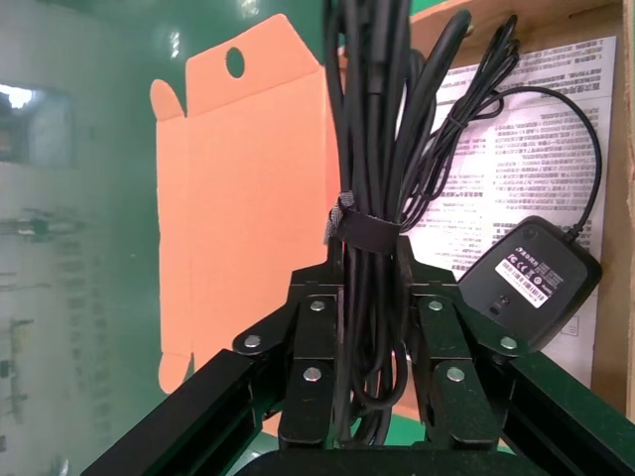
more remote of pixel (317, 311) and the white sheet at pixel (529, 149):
white sheet at pixel (529, 149)
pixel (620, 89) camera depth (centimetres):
20.0
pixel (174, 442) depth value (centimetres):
7.8
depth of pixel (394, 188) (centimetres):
14.2
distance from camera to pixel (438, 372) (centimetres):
9.1
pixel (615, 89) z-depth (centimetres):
20.2
